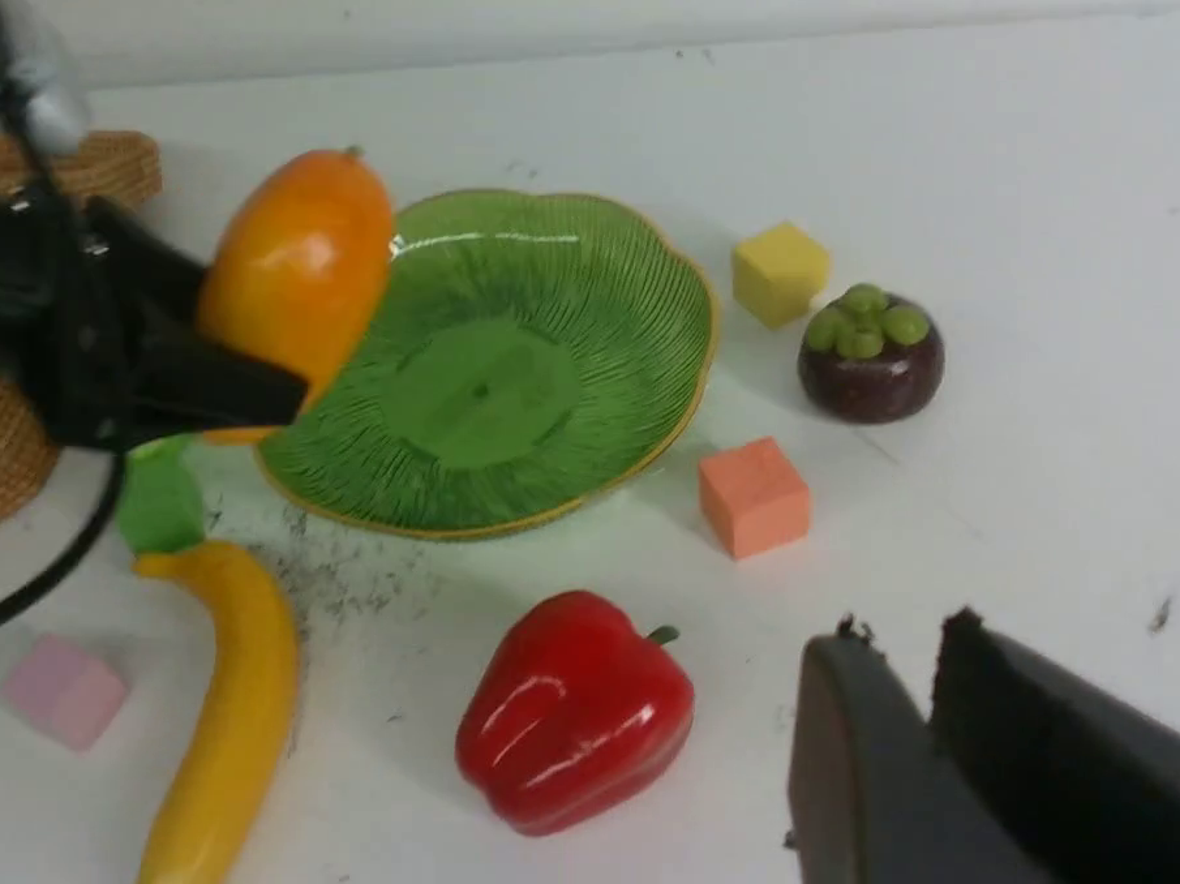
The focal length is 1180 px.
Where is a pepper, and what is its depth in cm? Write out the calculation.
Location: (575, 712)
Edge pixels: (487, 800), (648, 638)
Span in the image = √((648 − 487)² + (800 − 638)²) = 228 px
Real span ≈ 8.4 cm
Distance = focal length × real span / span in the image = 1180 × 8.4 / 228 = 43.5 cm
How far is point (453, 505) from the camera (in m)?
0.57
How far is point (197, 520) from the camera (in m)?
0.60
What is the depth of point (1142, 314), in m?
0.58
